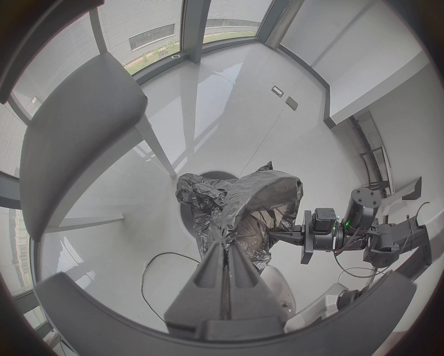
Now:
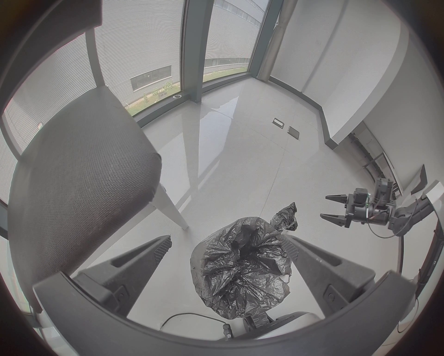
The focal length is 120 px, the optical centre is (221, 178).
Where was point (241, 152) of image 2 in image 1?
[233, 113]
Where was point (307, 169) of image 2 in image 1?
[297, 139]
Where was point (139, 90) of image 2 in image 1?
[138, 50]
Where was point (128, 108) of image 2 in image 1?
[127, 68]
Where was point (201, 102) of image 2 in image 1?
[200, 62]
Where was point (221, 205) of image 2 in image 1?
[208, 158]
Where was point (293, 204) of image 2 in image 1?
[269, 162]
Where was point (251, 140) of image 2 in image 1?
[246, 103]
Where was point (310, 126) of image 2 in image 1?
[312, 102]
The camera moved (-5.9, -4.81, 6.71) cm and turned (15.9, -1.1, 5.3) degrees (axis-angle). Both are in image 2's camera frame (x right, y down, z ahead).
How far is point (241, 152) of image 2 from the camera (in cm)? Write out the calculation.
Same point in image 1: (233, 113)
Lens distortion: too large to triangulate
Depth by eye: about 71.4 cm
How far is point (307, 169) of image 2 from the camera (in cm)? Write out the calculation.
Same point in image 1: (297, 139)
Lens distortion: too large to triangulate
Depth by eye: about 77.2 cm
